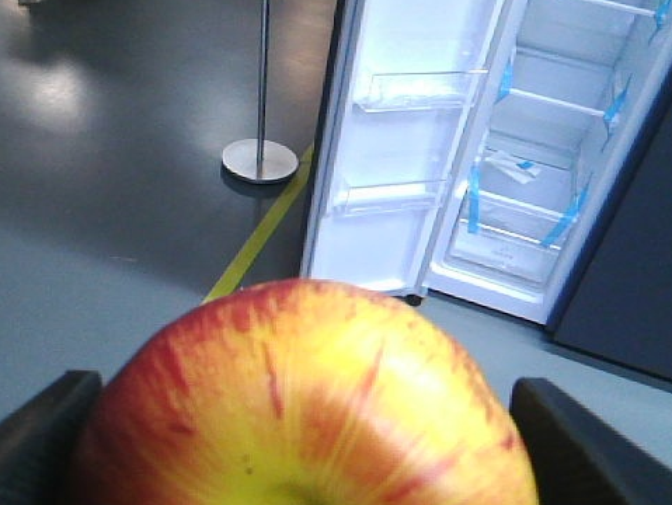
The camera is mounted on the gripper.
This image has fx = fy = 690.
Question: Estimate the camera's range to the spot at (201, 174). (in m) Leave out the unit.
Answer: 2.39

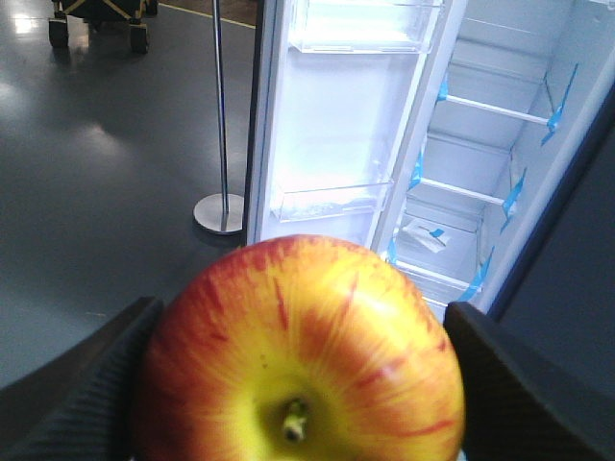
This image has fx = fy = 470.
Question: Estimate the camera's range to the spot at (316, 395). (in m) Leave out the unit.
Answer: 0.09

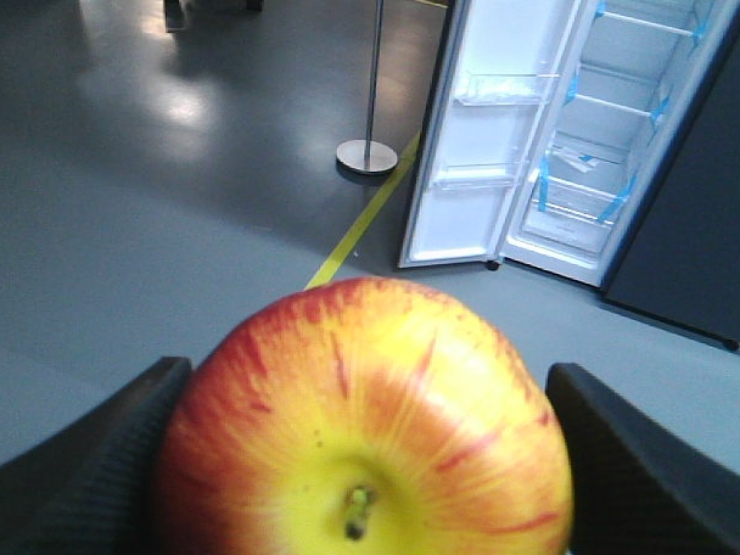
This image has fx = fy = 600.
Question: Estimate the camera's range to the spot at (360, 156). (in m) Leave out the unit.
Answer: 2.62

